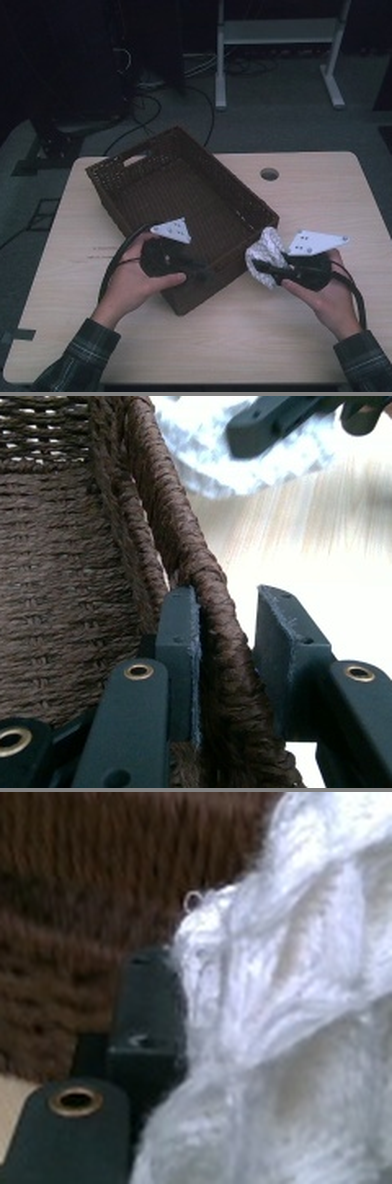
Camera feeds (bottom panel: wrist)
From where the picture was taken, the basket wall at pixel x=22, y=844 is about 14.0 centimetres away.
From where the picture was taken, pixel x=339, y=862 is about 6.3 centimetres away.
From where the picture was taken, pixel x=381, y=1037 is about 6.2 centimetres away.
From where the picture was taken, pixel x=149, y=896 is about 14.1 centimetres away.
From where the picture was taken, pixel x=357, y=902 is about 6.3 centimetres away.
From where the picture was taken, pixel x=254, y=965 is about 6.3 centimetres away.
